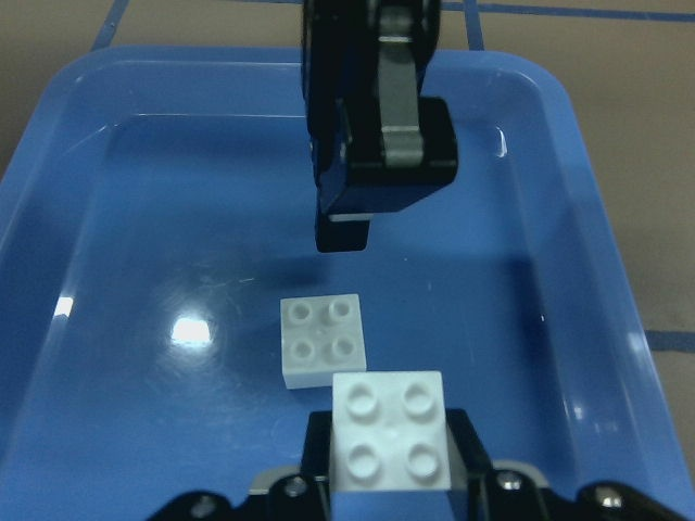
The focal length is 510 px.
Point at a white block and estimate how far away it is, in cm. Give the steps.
Pixel: (321, 326)
Opposite edges: (319, 296), (325, 386)
Size in pixels = √((325 - 319)² + (386 - 296)²) = 90 px
True size ≈ 3.5 cm
Distance = focal length × true size / size in pixels = 510 × 3.5 / 90 = 19.8 cm
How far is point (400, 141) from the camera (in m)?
0.110
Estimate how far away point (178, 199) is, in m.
0.252
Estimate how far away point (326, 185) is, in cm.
14.7
